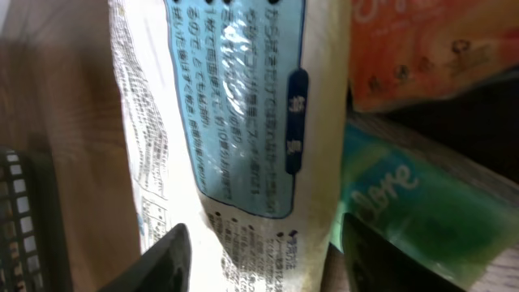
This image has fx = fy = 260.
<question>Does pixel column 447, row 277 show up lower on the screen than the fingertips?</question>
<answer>yes</answer>
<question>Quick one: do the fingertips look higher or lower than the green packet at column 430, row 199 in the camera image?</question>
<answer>lower</answer>
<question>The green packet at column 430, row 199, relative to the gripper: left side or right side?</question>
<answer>right</answer>
